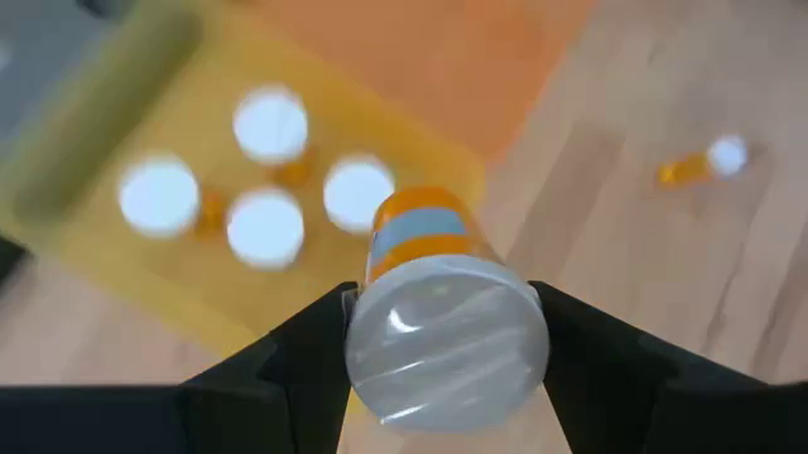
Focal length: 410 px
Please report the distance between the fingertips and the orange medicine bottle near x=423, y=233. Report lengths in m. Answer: 0.021
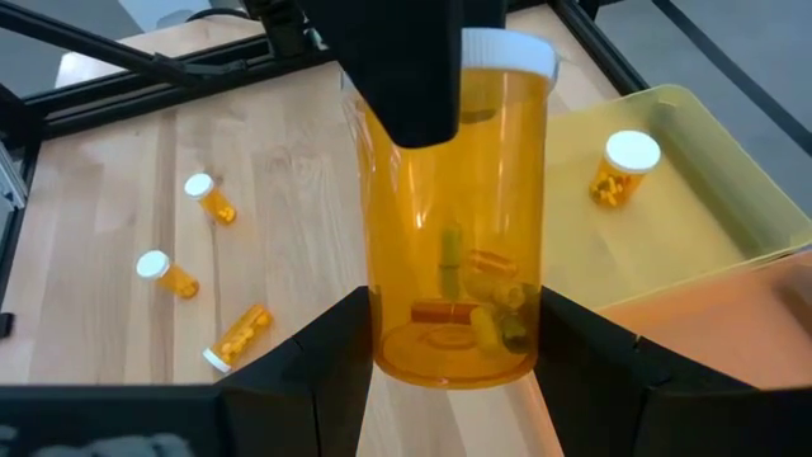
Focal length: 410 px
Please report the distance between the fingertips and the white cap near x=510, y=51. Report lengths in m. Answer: 0.062
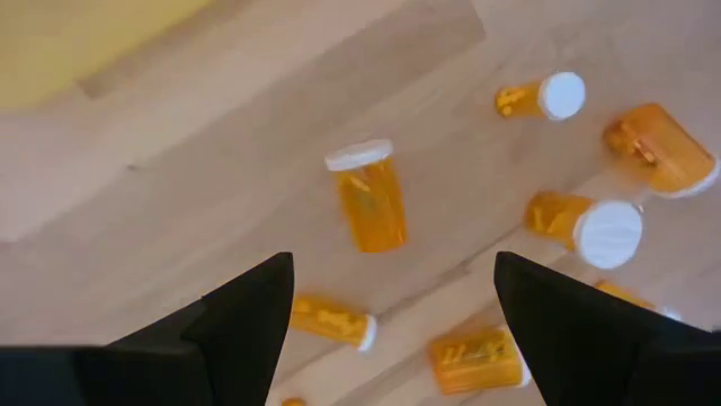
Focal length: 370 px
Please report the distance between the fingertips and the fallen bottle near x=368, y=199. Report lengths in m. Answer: 0.125
